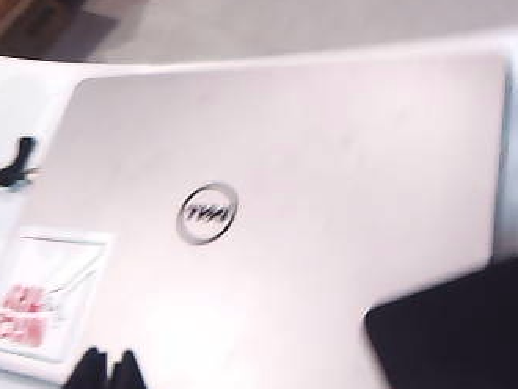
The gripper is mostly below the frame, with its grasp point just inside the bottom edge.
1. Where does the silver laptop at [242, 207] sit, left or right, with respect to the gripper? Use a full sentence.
The silver laptop at [242, 207] is positioned to the gripper's right.
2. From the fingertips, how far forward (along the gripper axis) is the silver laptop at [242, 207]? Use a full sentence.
The gripper's remaining advance to be level with the silver laptop at [242, 207] is 10.4 in.
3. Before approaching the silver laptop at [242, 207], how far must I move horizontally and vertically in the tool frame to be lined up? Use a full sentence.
In gripper coordinates, pointing the fingers straight at the silver laptop at [242, 207] calls for a shift of 1.6 in to the right and 7.5 in down.
